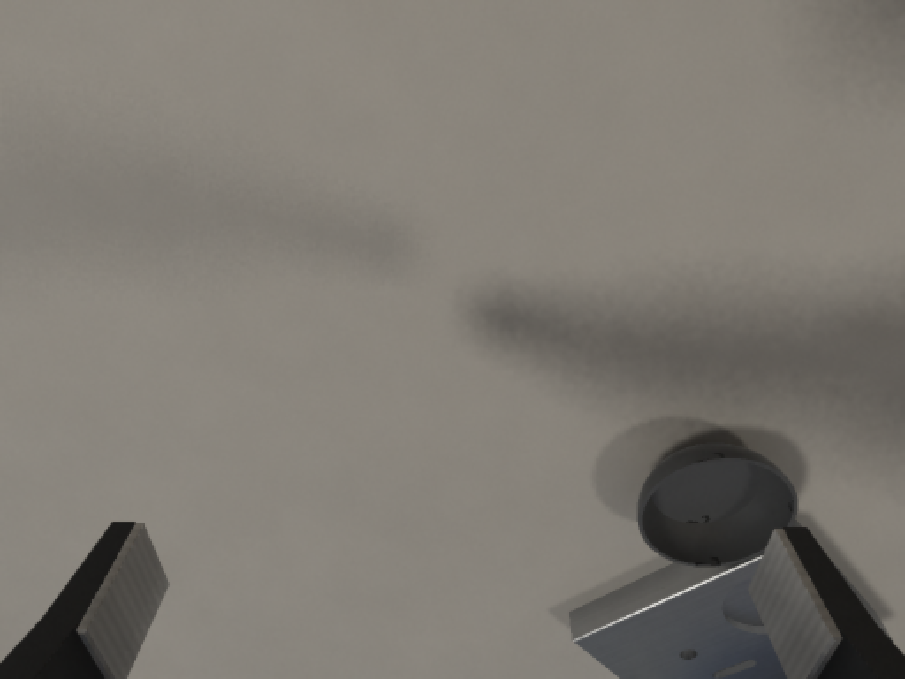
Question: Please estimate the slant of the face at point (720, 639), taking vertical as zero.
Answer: 90°.

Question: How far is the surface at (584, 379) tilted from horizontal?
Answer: 0°.

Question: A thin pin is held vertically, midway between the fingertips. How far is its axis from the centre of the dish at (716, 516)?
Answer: 0.119 m.

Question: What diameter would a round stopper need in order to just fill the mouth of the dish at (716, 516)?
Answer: 0.053 m.

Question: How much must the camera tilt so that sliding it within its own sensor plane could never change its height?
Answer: 31°.

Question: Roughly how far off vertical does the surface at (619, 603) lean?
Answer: 0°.

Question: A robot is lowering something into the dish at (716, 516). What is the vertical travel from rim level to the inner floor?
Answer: 0.015 m.

